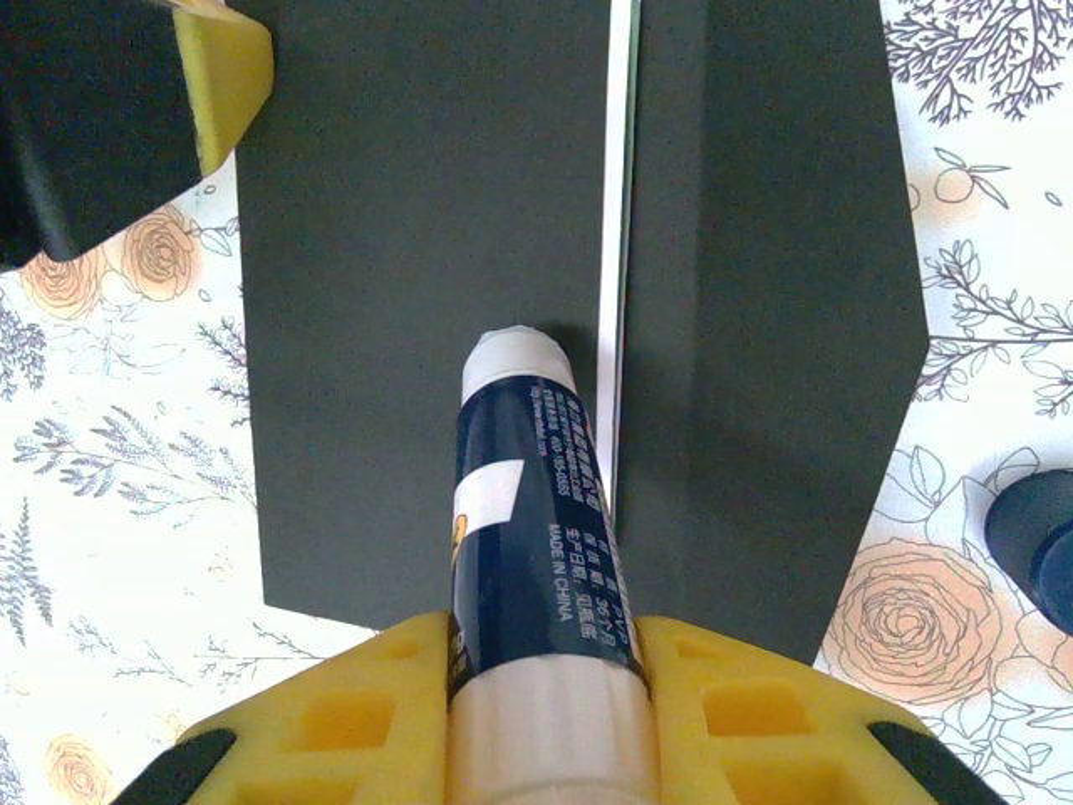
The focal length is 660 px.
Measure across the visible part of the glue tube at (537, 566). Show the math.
Physical size ≈ 2.3 cm
Edge pixels: (453, 566), (619, 566)
Size in pixels = 619 - 453 = 166 px
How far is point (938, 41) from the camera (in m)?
0.12
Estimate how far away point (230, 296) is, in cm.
18.7
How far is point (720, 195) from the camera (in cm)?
14.0
